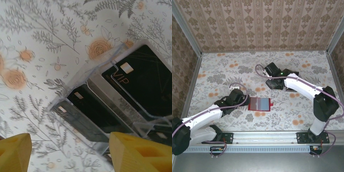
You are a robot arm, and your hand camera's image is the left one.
- Is the credit cards at pixel 153,79 still farther away than 10 centimetres along the line the tool tip is pointing? Write 1 for yes and 0 for no.
- 0
- The credit cards at pixel 153,79: left or right of the hand? Tell me briefly.
- The answer is right.
- Up or down, and how much, to bring the fingers in line with the credit cards at pixel 153,79 in the wrist camera picture? A rough figure will do. Tell me briefly.
- You need 2 centimetres up.
